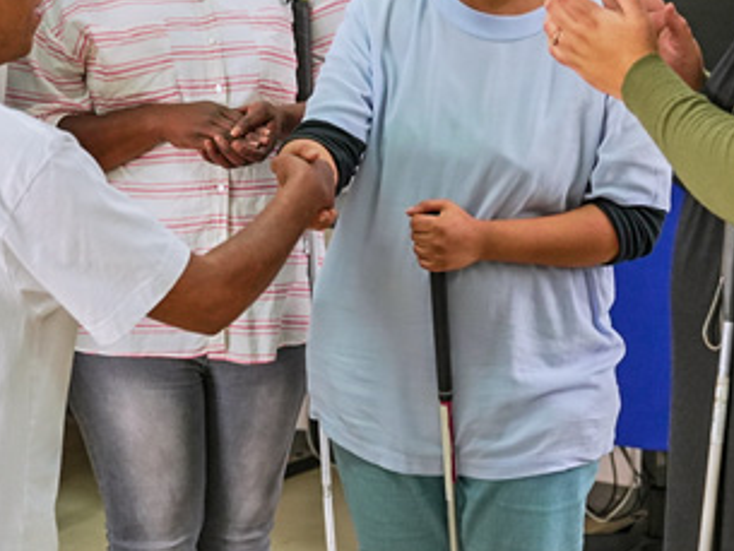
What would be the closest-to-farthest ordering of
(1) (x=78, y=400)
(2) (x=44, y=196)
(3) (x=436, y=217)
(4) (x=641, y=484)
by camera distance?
(2) (x=44, y=196) → (3) (x=436, y=217) → (1) (x=78, y=400) → (4) (x=641, y=484)

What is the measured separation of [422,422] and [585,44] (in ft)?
2.10

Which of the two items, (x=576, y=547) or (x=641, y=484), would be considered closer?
(x=576, y=547)

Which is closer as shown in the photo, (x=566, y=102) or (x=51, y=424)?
(x=51, y=424)

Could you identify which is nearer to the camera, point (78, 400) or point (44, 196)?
point (44, 196)

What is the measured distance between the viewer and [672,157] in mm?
1996

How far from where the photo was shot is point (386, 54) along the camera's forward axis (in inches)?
101

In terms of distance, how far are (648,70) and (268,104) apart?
0.79m

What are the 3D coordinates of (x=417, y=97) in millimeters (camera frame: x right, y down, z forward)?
(65, -228, 2507)

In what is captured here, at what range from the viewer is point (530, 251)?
244cm

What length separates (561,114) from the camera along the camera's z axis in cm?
250

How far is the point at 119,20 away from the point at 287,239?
0.65 meters

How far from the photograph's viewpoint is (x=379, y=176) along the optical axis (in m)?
2.54

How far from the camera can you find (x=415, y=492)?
8.45 feet

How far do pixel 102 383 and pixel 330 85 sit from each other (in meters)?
0.57

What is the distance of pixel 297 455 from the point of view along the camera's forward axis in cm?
490

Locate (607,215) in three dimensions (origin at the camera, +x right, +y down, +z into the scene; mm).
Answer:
(306, -76, 2482)

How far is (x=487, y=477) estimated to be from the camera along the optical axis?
252 centimetres

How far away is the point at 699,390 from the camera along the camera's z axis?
216cm

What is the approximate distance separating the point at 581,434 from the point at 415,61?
53 cm

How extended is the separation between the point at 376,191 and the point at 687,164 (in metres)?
0.66

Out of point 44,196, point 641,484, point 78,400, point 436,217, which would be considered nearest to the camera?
point 44,196

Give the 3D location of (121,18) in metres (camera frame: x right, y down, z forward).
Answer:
(-0.34, -0.36, 2.74)
